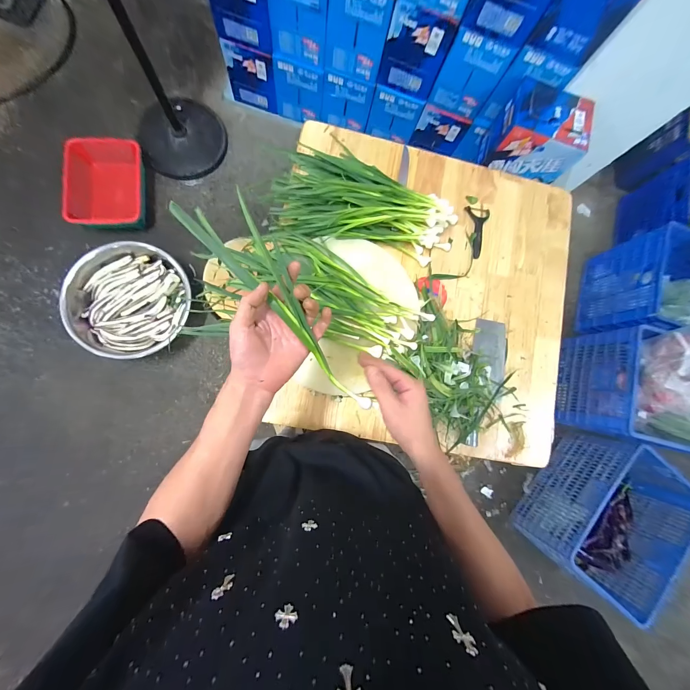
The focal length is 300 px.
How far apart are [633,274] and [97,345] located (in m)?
2.449

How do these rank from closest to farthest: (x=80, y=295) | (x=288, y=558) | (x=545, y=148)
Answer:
1. (x=288, y=558)
2. (x=545, y=148)
3. (x=80, y=295)

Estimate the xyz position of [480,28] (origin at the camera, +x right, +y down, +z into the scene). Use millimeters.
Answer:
(458, -1068, 998)

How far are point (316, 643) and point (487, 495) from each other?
156.1 cm

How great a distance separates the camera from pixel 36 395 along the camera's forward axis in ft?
4.381

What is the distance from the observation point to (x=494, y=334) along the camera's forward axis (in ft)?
2.504

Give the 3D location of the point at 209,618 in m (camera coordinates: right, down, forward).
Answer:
(-0.101, 0.204, 0.220)

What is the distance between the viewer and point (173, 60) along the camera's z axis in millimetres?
1491

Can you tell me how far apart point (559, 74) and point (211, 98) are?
5.290 feet

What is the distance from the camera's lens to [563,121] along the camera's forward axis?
1.069 metres

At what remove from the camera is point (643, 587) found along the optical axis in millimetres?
1195

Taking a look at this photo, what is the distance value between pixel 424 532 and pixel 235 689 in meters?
0.230

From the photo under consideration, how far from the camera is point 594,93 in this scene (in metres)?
1.392

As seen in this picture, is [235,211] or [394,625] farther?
[235,211]

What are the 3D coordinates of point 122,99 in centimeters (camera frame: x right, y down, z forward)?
(-114.3, -126.1, 152.3)

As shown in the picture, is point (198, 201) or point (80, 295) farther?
point (198, 201)

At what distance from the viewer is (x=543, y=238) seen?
0.817 metres

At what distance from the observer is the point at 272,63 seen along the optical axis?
1257 mm

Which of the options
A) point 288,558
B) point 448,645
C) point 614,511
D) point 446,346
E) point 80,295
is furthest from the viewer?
point 614,511

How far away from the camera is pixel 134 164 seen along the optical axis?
4.390 feet

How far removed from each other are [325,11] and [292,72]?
0.269 meters

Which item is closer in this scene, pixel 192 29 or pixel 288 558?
pixel 288 558

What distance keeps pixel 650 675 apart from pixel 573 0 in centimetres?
294.8
